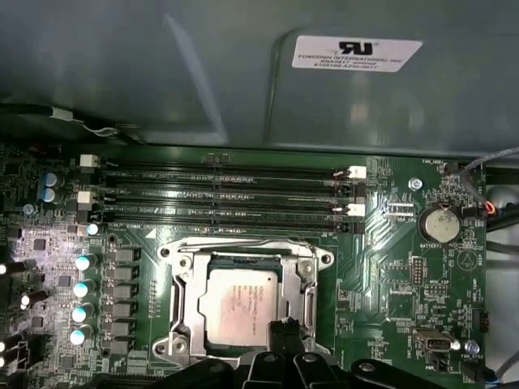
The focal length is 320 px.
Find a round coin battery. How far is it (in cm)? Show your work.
Location: (440, 224)
Edges: (418, 225), (460, 225)
Apparent size = 460 - 418 = 42 px
Real size ≈ 2.3 cm
Depth = focal length * real size / apparent size = 320 * 2.3 / 42 = 17.5 cm
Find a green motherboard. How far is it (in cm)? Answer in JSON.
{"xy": [389, 267], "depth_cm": 18.8}
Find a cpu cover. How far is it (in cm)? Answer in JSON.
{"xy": [302, 271], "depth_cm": 18.1}
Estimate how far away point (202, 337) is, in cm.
17.9
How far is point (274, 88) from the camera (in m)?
0.107
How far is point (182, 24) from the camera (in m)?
0.075
